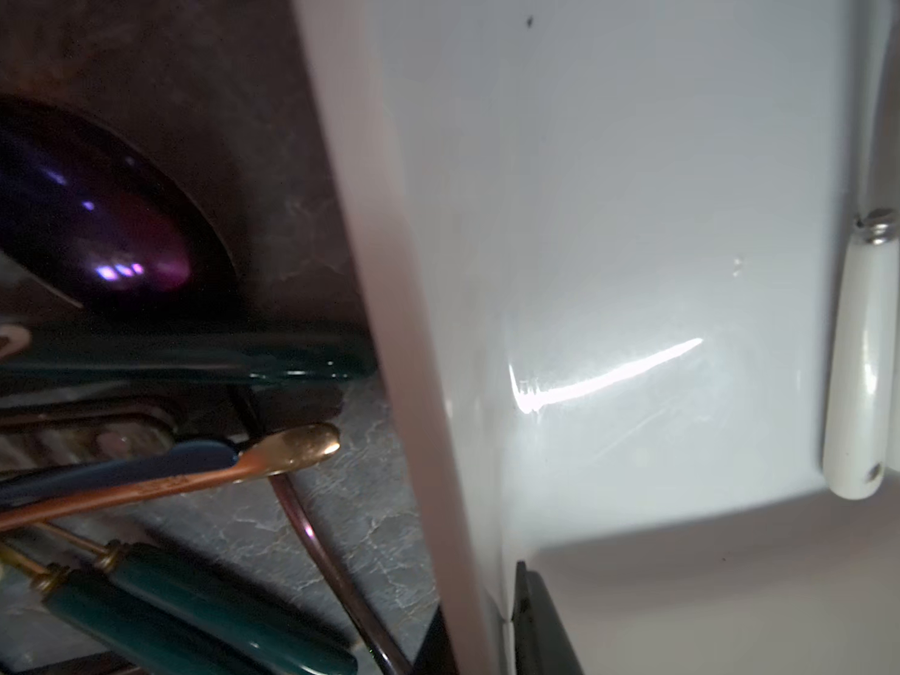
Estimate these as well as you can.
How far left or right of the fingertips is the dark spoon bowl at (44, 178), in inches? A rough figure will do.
3 inches to the left.
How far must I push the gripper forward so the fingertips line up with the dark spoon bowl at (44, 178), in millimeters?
Around 10 millimeters.
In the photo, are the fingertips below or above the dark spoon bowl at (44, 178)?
Below.
